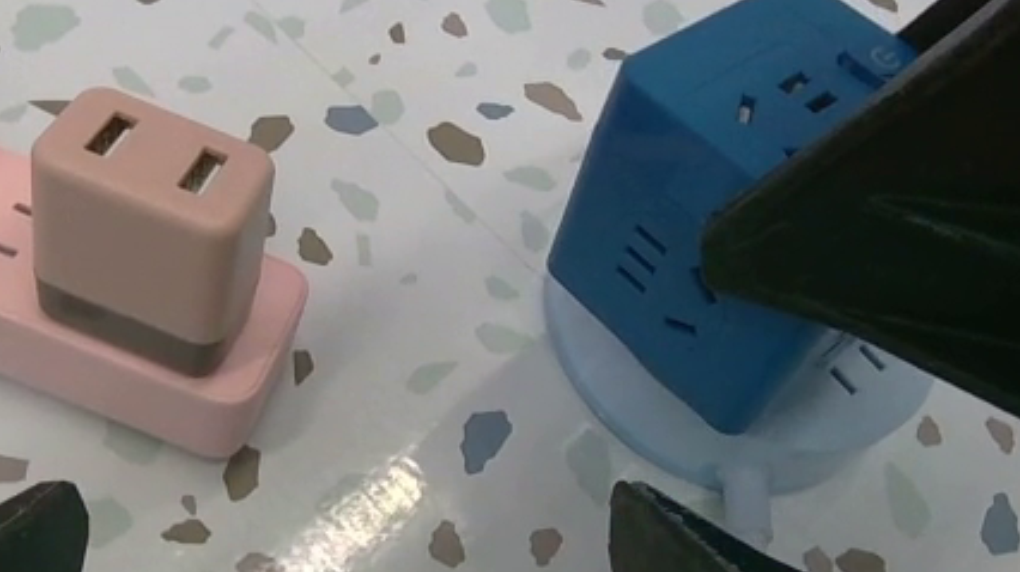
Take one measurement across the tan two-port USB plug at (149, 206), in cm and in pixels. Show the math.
Physical size ≈ 4.8 cm
Endpoints: (97, 337), (186, 117)
Size in the image = √((186 − 97)² + (337 − 117)²) = 237 px
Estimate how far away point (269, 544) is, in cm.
21.3
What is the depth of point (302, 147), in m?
0.271
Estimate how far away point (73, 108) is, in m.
0.169
